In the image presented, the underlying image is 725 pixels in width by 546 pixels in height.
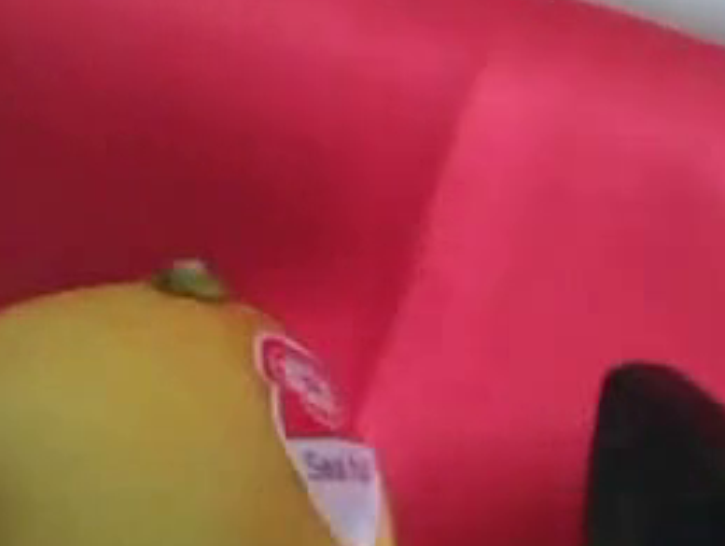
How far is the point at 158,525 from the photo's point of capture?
0.119m

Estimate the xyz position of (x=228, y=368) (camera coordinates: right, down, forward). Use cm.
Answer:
(-1.3, 0.9, 13.1)

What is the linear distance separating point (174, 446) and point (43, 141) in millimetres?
57

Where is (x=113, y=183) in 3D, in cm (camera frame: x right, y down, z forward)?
(-3.0, -1.1, 16.4)

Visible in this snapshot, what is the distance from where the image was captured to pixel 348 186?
15.7 centimetres

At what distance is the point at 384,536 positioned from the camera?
14.1cm

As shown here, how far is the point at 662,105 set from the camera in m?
0.147

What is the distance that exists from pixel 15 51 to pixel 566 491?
8.2 centimetres

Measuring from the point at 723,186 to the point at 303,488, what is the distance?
0.178ft

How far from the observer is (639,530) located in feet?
0.368

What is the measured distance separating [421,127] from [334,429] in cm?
3.6

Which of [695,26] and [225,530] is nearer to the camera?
[225,530]

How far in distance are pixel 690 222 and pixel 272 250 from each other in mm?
46

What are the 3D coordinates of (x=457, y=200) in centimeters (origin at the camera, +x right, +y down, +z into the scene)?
(1.0, -0.8, 15.4)

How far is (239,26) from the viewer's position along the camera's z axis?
15.7 cm

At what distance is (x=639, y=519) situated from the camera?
0.112 metres

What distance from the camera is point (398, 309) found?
158 mm

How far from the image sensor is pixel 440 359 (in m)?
0.157
